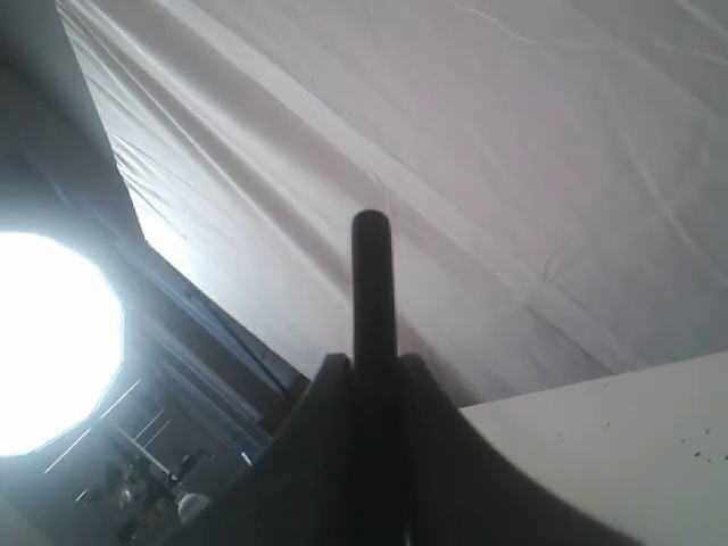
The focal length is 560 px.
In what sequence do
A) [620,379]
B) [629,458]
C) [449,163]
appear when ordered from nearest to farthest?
[629,458]
[620,379]
[449,163]

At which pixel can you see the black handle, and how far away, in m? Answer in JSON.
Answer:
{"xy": [372, 286], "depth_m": 0.116}

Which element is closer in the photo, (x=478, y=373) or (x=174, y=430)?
(x=478, y=373)

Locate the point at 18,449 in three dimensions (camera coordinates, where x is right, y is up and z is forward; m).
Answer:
(-1.460, -0.854, 2.402)

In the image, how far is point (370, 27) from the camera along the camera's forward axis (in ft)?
1.649

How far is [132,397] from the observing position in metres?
4.193

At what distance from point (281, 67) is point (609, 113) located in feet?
1.252

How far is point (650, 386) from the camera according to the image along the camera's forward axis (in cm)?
39.4

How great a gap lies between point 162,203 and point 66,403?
1407mm

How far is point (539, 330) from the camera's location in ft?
2.208

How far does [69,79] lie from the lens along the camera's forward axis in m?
2.224

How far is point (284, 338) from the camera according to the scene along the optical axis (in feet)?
5.905

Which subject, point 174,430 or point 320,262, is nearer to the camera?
point 320,262

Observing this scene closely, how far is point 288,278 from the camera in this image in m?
1.282

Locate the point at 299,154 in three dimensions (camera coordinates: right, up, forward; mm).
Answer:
(-87, 132, 779)

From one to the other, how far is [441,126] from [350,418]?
0.460 m

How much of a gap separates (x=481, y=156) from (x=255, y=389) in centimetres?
309.0

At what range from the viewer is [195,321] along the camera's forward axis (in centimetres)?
345.4
